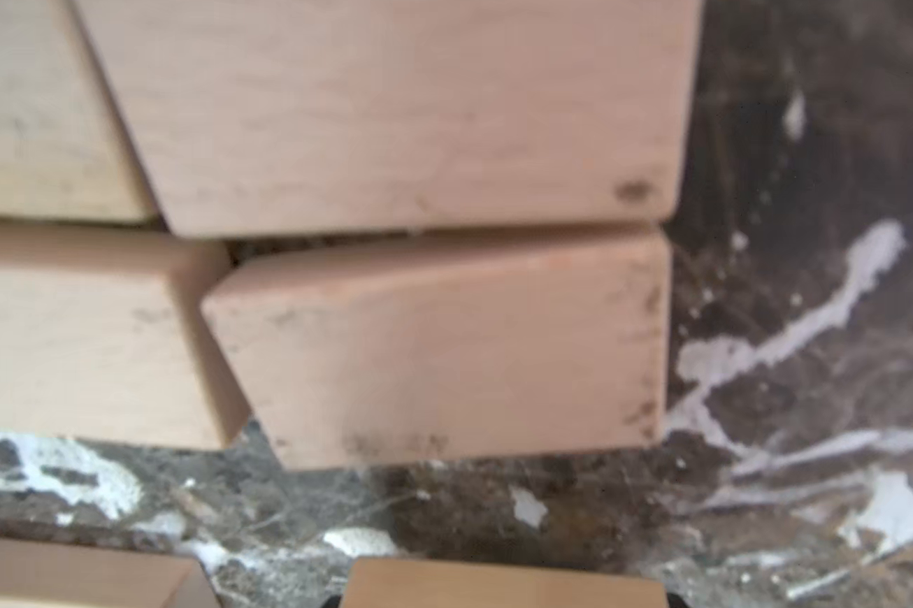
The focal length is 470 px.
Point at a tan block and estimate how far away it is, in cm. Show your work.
Position in the image: (432, 81)
Edge pixels: (111, 85), (691, 85)
Size in the image = 691 - 111 = 580 px
True size ≈ 6.0 cm
Depth = focal length * true size / size in the image = 470 * 6.0 / 580 = 4.9 cm
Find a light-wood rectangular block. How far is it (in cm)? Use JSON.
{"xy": [36, 602], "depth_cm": 10.6}
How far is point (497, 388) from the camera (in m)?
0.066
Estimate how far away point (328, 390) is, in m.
0.068
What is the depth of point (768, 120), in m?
0.059
